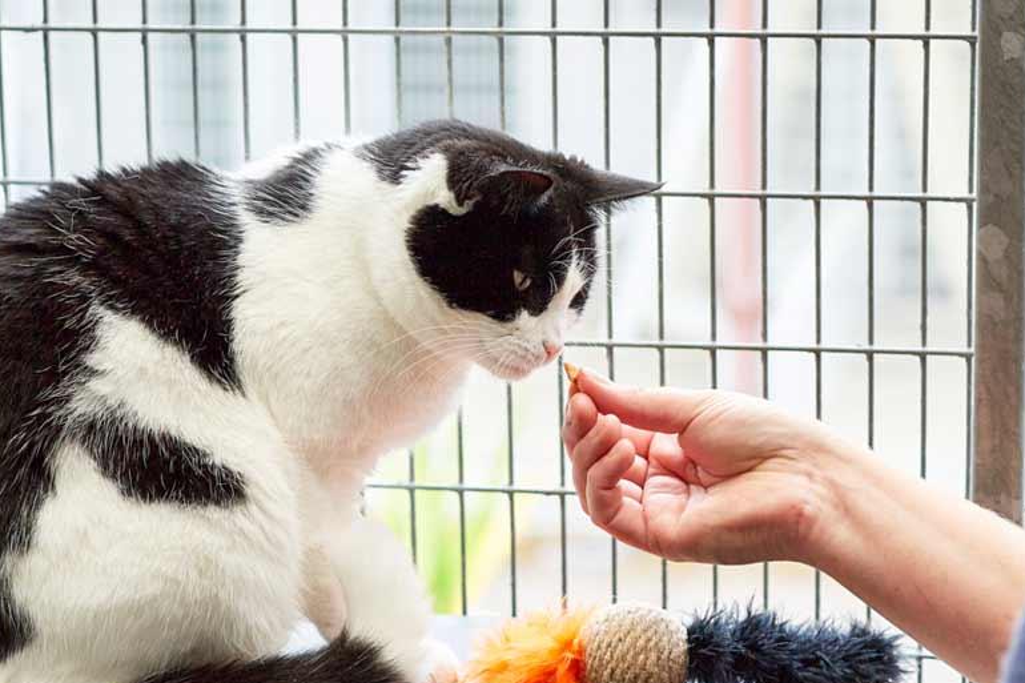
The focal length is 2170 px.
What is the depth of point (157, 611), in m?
1.041
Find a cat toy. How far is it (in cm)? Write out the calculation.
Position in the image: (674, 659)
Edge pixels: (470, 663), (901, 655)
Size in pixels = √((901 - 470)² + (663 - 655)²) = 431 px
Physical size ≈ 22.1 cm
Distance = focal length × physical size / size in pixels = 2170 × 22.1 / 431 = 111.3 cm
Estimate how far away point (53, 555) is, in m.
1.038
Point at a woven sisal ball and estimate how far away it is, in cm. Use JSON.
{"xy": [634, 658], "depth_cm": 108.0}
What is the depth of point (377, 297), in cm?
114.6
